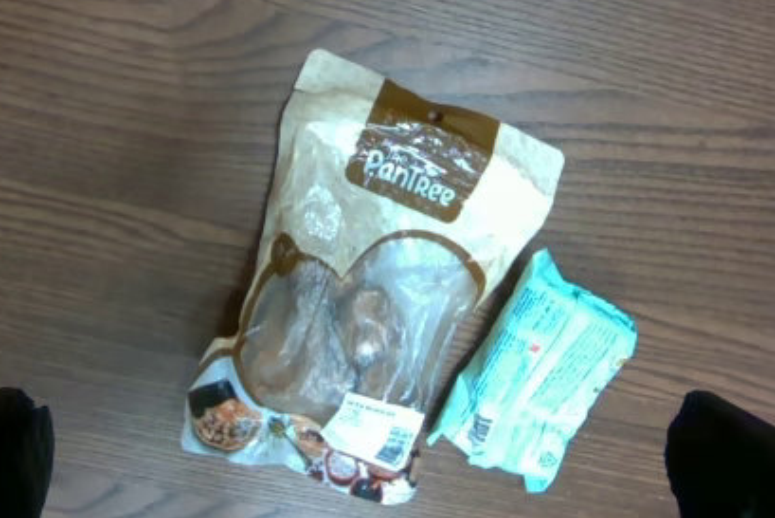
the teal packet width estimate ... 7.0 centimeters.
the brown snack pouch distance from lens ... 33.5 centimeters.
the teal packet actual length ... 11.5 centimeters.
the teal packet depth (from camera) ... 33.8 centimeters.
